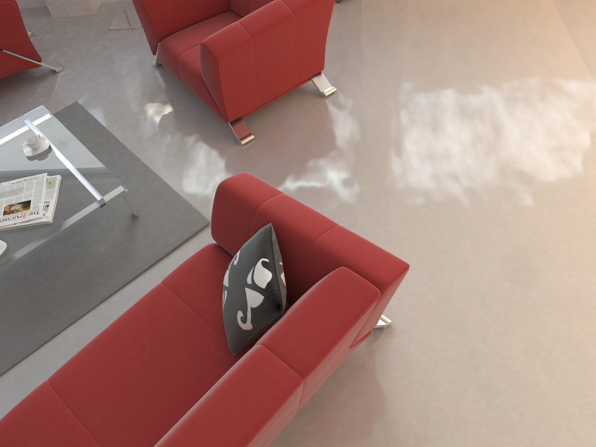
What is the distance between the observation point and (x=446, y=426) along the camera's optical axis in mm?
2203

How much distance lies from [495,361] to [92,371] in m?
1.75

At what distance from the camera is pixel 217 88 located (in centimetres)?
315

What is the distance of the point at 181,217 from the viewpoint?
3052 millimetres

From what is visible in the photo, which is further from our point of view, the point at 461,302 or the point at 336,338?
the point at 461,302

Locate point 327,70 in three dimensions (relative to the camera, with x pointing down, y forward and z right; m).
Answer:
(-1.14, 3.84, 0.22)

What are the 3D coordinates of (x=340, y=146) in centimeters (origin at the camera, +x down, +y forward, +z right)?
(-50, 332, 28)

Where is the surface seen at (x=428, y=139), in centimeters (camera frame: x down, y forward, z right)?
(-53, 329, 83)

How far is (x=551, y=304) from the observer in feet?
8.24

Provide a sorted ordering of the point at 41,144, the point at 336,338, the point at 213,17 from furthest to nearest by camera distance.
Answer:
the point at 213,17, the point at 41,144, the point at 336,338

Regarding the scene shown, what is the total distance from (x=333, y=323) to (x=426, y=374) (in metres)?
0.85

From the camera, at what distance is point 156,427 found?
1945mm

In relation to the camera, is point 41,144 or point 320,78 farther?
point 320,78

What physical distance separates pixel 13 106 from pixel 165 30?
135 centimetres

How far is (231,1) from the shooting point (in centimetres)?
372

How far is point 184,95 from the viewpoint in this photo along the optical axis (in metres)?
3.80

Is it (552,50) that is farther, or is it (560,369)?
(552,50)

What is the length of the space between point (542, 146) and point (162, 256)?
2365 mm

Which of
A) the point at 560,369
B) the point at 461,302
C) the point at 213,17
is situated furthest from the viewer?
the point at 213,17

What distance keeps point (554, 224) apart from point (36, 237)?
2.75 meters

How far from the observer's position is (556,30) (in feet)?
12.8

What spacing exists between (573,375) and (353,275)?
3.98 feet

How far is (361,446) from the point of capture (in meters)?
2.19
